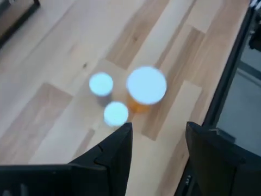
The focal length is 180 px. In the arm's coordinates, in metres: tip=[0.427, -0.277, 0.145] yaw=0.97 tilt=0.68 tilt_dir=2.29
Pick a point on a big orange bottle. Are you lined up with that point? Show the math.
Big orange bottle: at (145, 86)
Spot straight below the gripper: (129, 144)
Error right in the image ~ 0.008 m
Error up in the image ~ 0.060 m
Image right, in the arm's axes = (cos(yaw), sin(yaw)) = (cos(0.97), sin(0.97)) = (0.565, 0.825)
Image up, in the arm's axes = (-sin(yaw), cos(yaw)) = (-0.825, 0.565)
Move = error right * image right + error up * image up = 0.008 * (0.565, 0.825) + 0.060 * (-0.825, 0.565) = (-0.045, 0.040) m
Target = tip + move = (0.427, -0.277) + (-0.045, 0.040) = (0.382, -0.237) m
Length of the move = sqrt((-0.045)**2 + 0.040**2) = 0.060 m
Lined up (within 0.02 m)? 0.060 >= 0.02, so no
